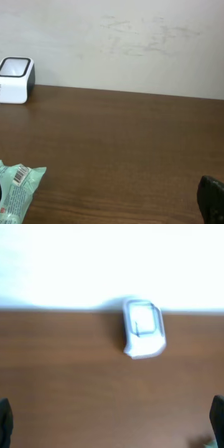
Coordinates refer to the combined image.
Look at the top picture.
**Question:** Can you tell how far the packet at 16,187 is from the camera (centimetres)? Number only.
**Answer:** 25.1

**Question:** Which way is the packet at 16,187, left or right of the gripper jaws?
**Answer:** left

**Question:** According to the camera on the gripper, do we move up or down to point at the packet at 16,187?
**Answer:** down

